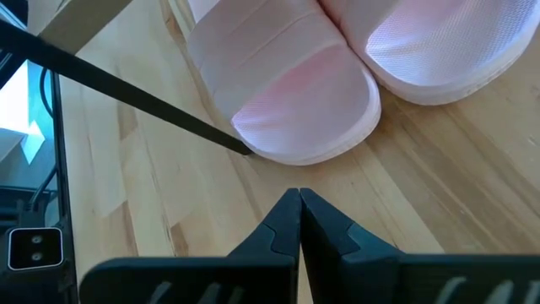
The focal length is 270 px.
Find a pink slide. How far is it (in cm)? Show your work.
Position in the image: (291, 85)
Edge pixels: (221, 111), (335, 26)
Apparent size = √((335 - 221)² + (111 - 26)²) = 142 px
True size ≈ 8.8 cm
Distance = focal length × true size / apparent size = 270 × 8.8 / 142 = 16.7 cm
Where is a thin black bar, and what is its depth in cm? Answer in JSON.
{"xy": [21, 43], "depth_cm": 9.9}
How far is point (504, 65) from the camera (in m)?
0.126
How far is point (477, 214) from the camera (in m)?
0.142
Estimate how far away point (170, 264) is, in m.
0.034
